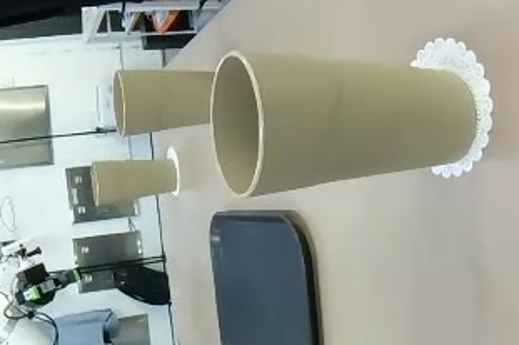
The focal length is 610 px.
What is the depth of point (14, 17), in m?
2.426
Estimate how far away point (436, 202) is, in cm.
42.7
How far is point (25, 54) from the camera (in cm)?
425.7
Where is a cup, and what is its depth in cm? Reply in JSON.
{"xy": [296, 120], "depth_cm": 31.5}
